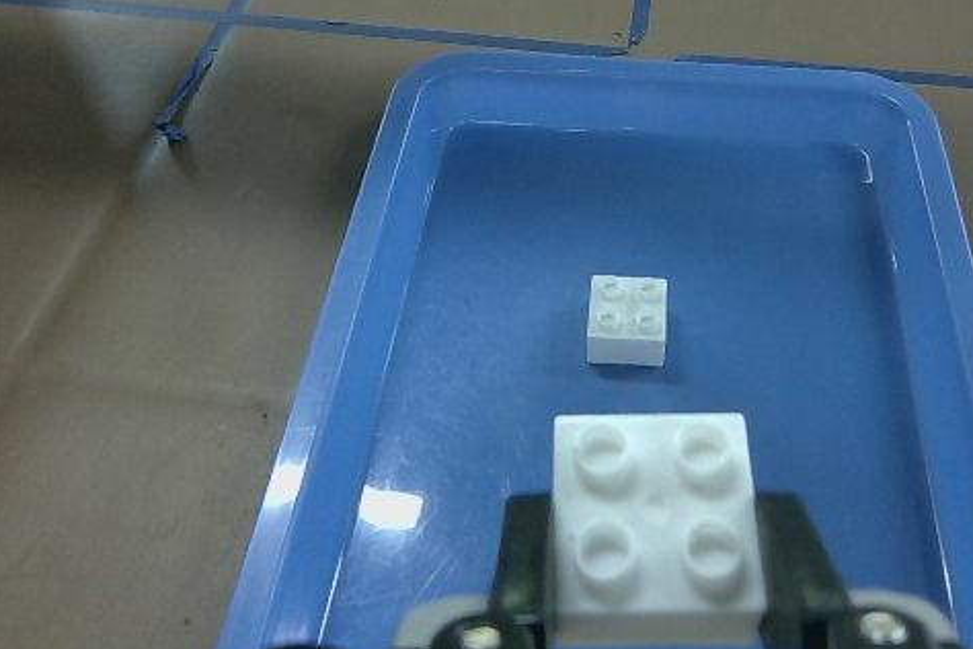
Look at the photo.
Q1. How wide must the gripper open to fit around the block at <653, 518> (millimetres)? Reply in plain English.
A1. Measured across, the block at <653, 518> comes to 31 mm.

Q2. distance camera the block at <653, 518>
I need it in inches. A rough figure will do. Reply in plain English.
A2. Measured from the camera, the block at <653, 518> is 6 in away.

